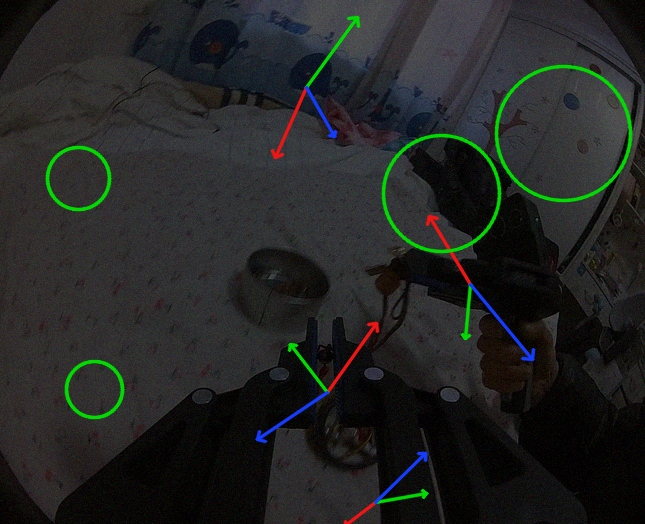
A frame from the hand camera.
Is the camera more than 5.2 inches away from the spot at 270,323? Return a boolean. true
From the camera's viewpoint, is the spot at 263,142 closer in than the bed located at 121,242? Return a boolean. false
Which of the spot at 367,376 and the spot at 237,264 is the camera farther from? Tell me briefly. Looks like the spot at 237,264.
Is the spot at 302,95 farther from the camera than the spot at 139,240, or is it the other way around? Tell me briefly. The spot at 302,95 is deeper.
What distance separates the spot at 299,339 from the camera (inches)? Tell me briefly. Close to 10.2 inches.
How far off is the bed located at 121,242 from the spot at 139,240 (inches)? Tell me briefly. approx 1.0 inches
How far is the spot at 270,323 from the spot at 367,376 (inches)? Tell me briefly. 7.4 inches or so.
